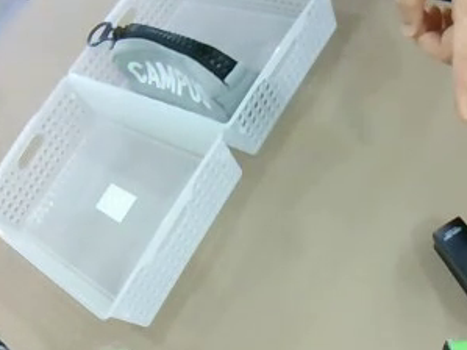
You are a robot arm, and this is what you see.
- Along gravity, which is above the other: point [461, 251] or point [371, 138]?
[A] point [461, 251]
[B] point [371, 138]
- A
